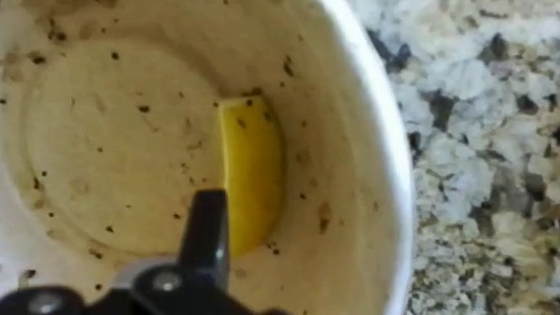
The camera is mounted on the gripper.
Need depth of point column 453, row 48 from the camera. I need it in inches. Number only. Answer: 8.7
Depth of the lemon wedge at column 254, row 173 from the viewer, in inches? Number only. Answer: 8.9
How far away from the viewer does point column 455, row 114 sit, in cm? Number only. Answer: 22.8
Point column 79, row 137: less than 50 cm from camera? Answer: Yes.
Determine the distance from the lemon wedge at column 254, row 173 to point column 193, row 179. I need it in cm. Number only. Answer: 3.1
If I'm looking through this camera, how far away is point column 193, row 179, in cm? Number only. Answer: 24.9
